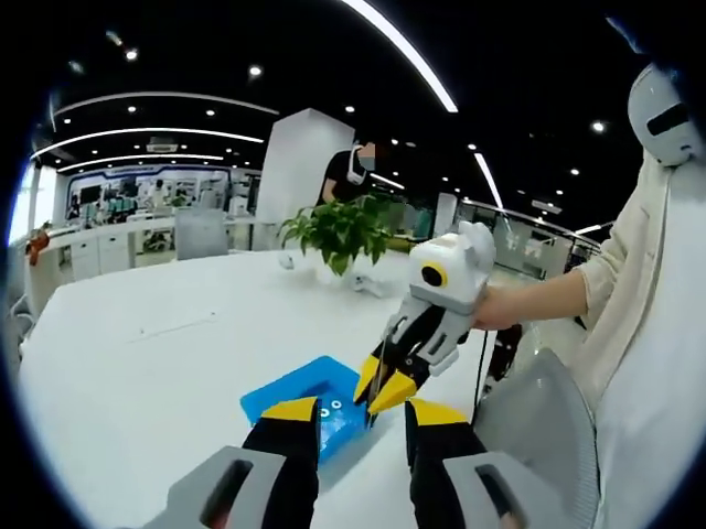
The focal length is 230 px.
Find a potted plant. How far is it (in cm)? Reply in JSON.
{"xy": [344, 230], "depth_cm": 69.8}
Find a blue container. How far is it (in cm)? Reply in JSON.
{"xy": [324, 379], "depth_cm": 36.0}
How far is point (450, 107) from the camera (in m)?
1.885
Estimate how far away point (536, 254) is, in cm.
427.1
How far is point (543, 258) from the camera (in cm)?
418.7
